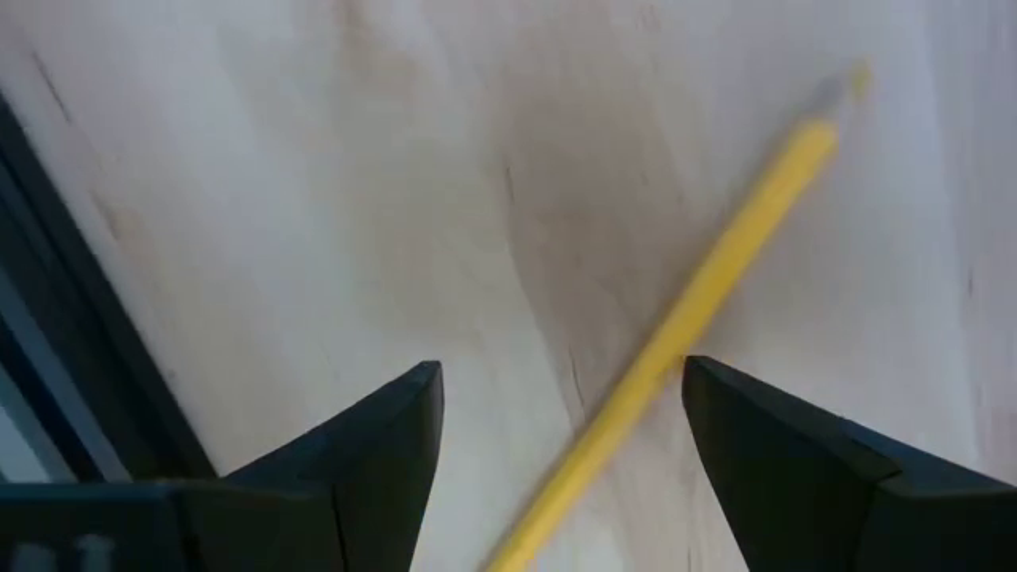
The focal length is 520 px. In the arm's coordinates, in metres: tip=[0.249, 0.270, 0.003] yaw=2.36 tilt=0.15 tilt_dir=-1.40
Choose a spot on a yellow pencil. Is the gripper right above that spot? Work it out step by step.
Yellow pencil: at (792, 172)
Where the gripper would land: (563, 363)
Offset right in the image ~ 0.045 m
Offset up in the image ~ 0.043 m
Image right, in the arm's axes = (cos(yaw), sin(yaw)) = (cos(2.36), sin(2.36)) = (-0.710, 0.704)
Image up, in the arm's axes = (-sin(yaw), cos(yaw)) = (-0.704, -0.710)
Move = offset right * image right + offset up * image up = 0.045 * (-0.710, 0.704) + 0.043 * (-0.704, -0.710) = (-0.062, 0.001) m
Target = tip + move = (0.249, 0.270) + (-0.062, 0.001) = (0.187, 0.271) m
Distance to move = sqrt((-0.062)**2 + 0.001**2) = 0.062 m
Lined up (within 0.02 m)? 0.062 >= 0.02, so no
